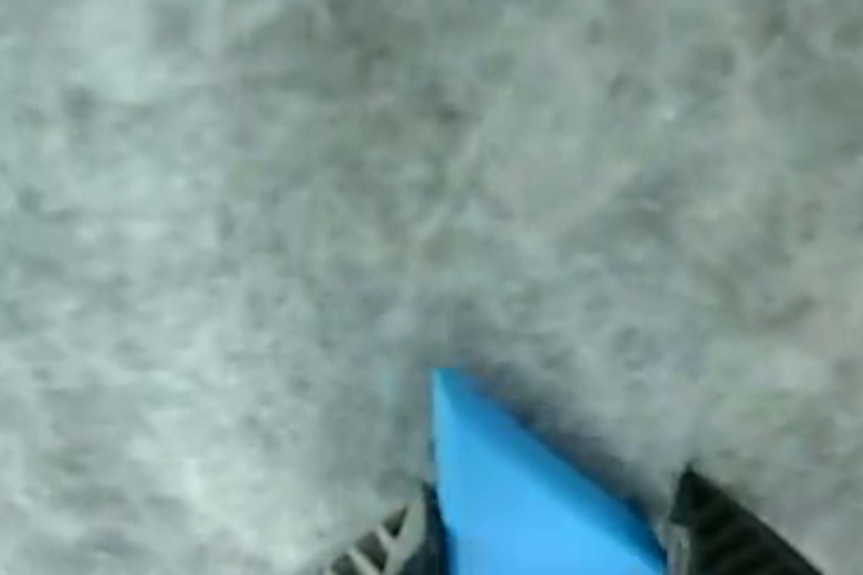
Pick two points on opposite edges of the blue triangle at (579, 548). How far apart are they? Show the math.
Physical size ≈ 2.3 cm
Endpoints: (451, 556), (660, 544)
Size in the image = √((660 - 451)² + (556 - 544)²) = 209 px
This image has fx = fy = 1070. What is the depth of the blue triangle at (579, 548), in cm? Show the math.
Distance = focal length × physical size / size in the image = 1070 × 2.3 / 209 = 11.8 cm
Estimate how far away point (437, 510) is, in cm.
11.2
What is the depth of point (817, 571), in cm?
10.5
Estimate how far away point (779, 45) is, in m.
0.092
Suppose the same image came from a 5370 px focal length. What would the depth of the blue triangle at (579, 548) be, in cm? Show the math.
Distance = focal length × physical size / size in the image = 5370 × 2.3 / 209 = 59.1 cm
